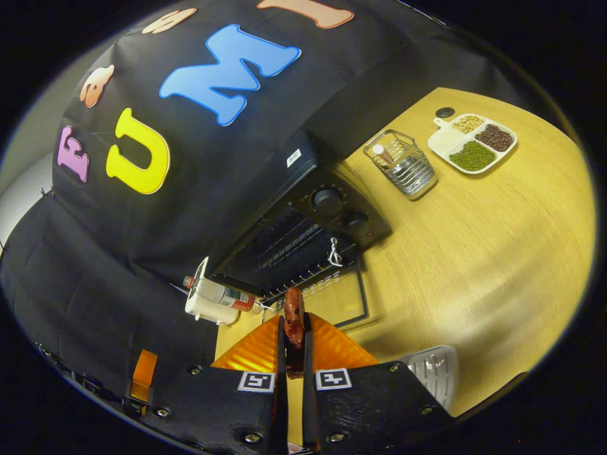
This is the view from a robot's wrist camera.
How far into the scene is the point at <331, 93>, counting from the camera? 16.2 inches
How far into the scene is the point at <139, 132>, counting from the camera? 16.5 inches
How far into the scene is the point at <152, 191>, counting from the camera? 23.3 inches
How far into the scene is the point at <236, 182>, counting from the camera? 24.7 inches
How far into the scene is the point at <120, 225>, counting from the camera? 26.1 inches
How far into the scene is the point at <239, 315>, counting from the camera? 22.9 inches
